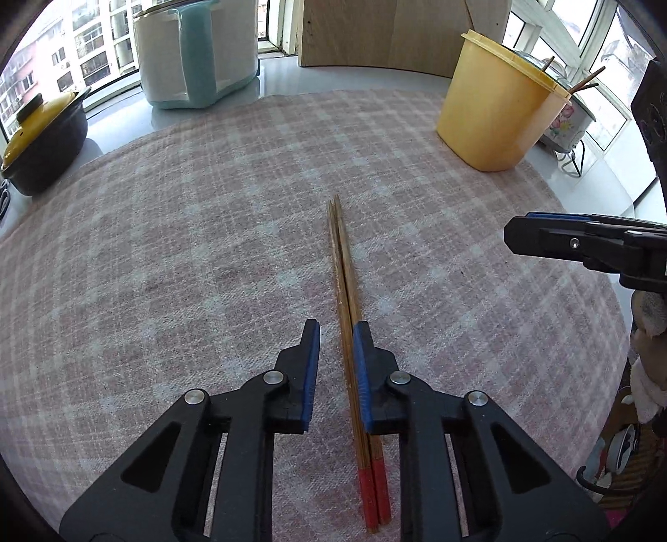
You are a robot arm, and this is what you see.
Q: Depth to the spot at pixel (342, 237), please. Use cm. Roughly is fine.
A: 17 cm.
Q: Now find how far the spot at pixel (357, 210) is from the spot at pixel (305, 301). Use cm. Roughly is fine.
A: 8 cm.
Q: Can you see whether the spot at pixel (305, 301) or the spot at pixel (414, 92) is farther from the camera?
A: The spot at pixel (414, 92).
